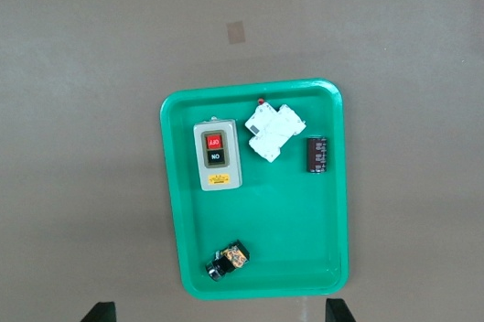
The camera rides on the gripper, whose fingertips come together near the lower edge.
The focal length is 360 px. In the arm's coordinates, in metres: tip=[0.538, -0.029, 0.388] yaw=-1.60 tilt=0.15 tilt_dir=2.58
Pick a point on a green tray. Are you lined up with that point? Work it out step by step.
Green tray: pixel (285, 212)
Where the gripper would land: (258, 157)
Gap right in the image ≈ 0.044 m
Gap up in the image ≈ -0.088 m
Image right, in the arm's axes = (cos(yaw), sin(yaw)) = (cos(-1.60), sin(-1.60)) = (-0.029, -1.000)
Image up, in the arm's axes = (-sin(yaw), cos(yaw)) = (1.000, -0.029)
Move = gap right × image right + gap up × image up = 0.044 × (-0.029, -1.000) + (-0.088) × (1.000, -0.029) = (-0.089, -0.041) m
Goal = tip + move = (0.538, -0.029) + (-0.089, -0.041) = (0.449, -0.070) m
Distance to move = √((-0.089)² + (-0.041)²) = 0.098 m
Lined up (within 0.02 m)? 0.098 ≥ 0.02, so no
